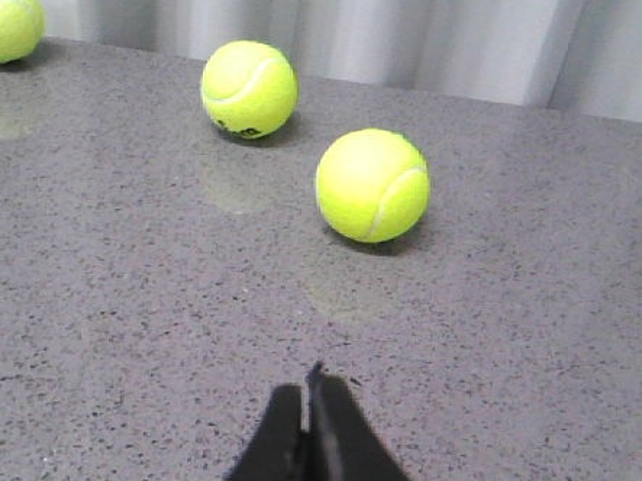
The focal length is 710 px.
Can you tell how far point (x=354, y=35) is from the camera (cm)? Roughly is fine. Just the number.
62
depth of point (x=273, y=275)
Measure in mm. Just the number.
387
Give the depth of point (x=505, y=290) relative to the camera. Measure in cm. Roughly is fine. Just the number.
41
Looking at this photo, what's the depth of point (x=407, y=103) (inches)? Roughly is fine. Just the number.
24
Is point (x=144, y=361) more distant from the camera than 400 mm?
no
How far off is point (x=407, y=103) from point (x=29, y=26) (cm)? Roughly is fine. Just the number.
31
